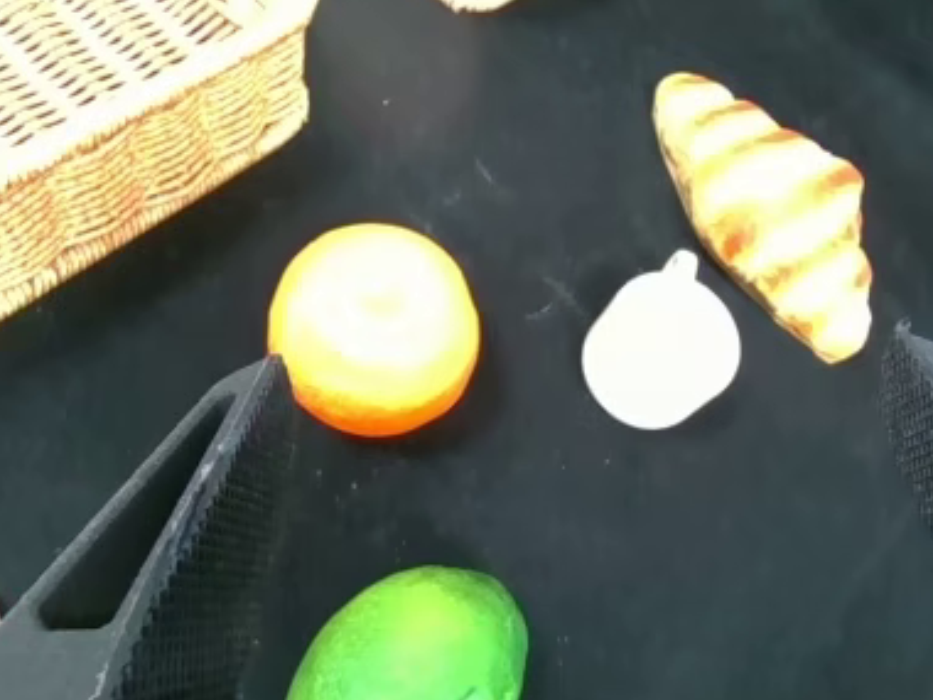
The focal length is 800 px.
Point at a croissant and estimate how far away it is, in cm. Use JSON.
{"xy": [764, 210], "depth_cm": 34.2}
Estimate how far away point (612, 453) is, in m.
0.322
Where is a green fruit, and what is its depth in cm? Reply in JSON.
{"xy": [408, 696], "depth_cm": 21.5}
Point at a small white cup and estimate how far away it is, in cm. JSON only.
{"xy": [661, 347], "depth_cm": 30.2}
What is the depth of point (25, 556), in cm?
25.3
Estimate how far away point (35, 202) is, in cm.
24.9
